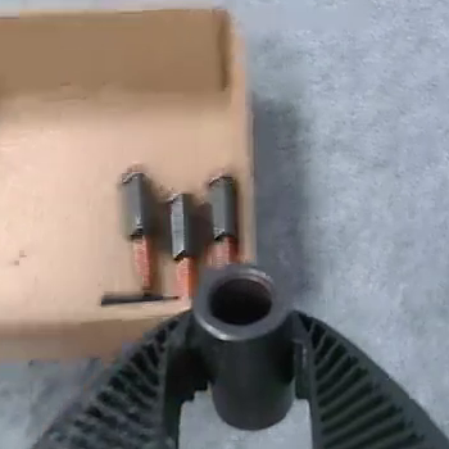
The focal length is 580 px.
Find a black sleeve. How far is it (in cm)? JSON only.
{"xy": [241, 350], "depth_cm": 11.5}
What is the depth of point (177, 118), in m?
0.362
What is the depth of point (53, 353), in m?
0.293
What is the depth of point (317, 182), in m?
0.350
